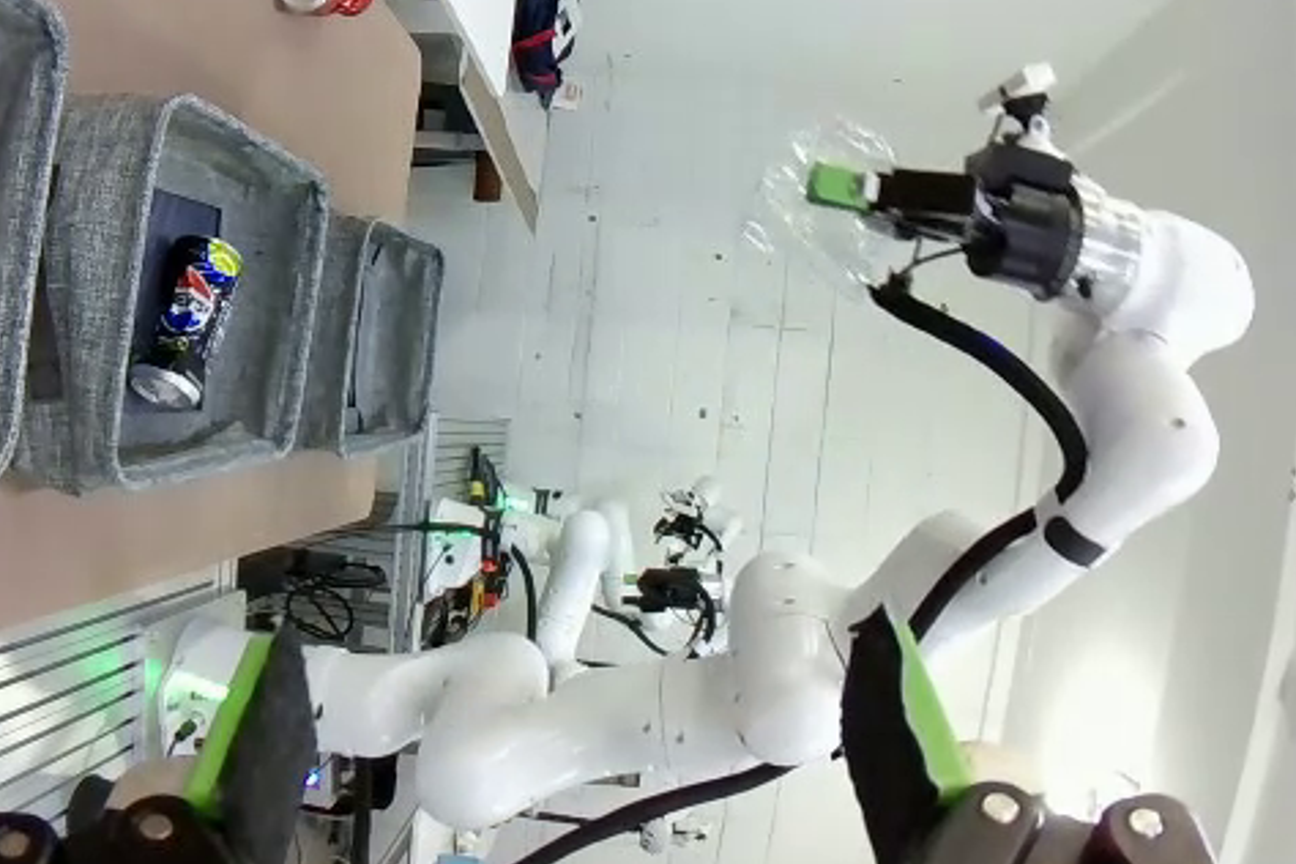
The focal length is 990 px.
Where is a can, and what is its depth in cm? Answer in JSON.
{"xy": [168, 375], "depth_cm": 62.1}
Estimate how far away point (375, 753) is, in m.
0.99
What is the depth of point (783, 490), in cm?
350.8
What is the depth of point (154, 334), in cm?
64.1
